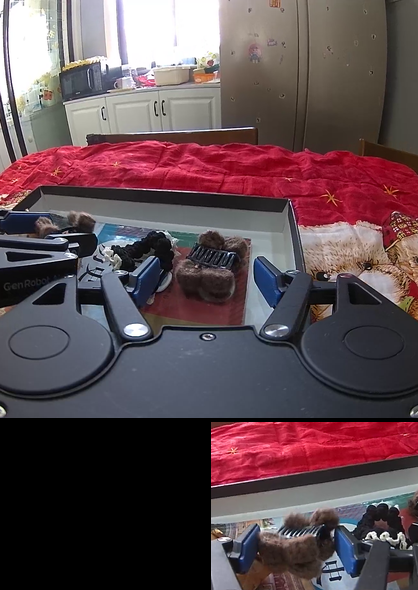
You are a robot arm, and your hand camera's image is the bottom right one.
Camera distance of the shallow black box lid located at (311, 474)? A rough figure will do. Around 235 mm.
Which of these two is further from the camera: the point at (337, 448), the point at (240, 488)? The point at (337, 448).
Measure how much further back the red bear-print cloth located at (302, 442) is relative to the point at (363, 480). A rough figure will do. Around 108 mm.
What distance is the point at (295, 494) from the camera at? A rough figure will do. Around 238 mm.
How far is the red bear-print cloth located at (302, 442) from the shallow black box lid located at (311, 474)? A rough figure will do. Around 136 mm.
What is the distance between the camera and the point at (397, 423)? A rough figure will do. Around 396 mm.
